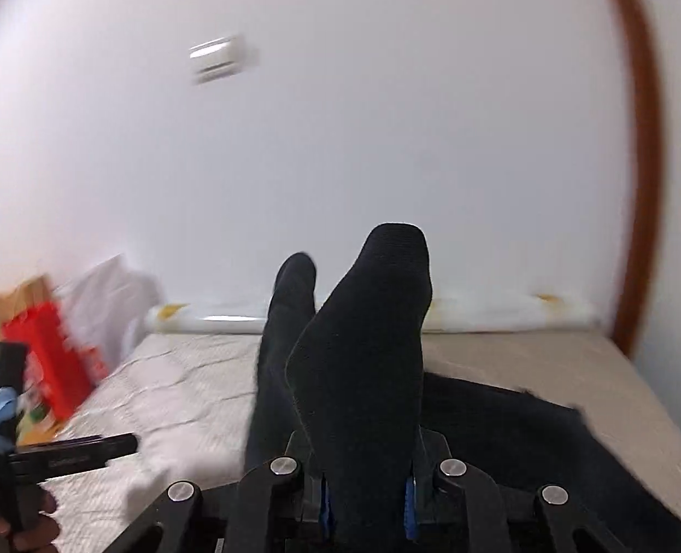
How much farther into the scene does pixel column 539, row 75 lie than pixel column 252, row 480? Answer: Depth-wise, pixel column 539, row 75 exceeds pixel column 252, row 480 by 33.8 cm.
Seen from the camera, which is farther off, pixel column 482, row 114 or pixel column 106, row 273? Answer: Seen from the camera, of pixel column 482, row 114 and pixel column 106, row 273 the further one is pixel column 106, row 273.
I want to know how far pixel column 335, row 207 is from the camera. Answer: The range from the camera to pixel column 335, row 207 is 55.4 cm.
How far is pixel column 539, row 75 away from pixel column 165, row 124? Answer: Pixel column 539, row 75 and pixel column 165, row 124 sit about 67.0 cm from each other.
